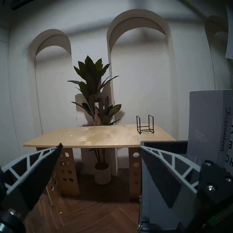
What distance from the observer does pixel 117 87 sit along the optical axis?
1.600 metres

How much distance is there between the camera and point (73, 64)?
141.6 centimetres

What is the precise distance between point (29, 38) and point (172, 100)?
2309 mm

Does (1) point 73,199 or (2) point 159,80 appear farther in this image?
(2) point 159,80

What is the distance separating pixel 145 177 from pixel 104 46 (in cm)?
150.4

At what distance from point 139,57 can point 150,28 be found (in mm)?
445

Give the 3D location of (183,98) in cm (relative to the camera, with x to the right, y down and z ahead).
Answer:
(80.2, -21.5, 135.8)

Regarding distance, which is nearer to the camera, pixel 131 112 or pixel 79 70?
pixel 79 70

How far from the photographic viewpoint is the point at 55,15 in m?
1.324

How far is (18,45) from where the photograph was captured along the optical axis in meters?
1.412

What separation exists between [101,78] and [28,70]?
1.204m

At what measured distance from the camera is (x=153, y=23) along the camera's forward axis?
1.420 metres

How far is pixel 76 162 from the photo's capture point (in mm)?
1678

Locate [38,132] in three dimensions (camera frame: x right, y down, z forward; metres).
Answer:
(-1.293, 0.272, 1.723)

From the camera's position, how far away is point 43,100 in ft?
5.645

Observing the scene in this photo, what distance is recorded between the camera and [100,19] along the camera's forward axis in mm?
1299

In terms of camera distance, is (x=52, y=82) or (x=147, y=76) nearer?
(x=147, y=76)
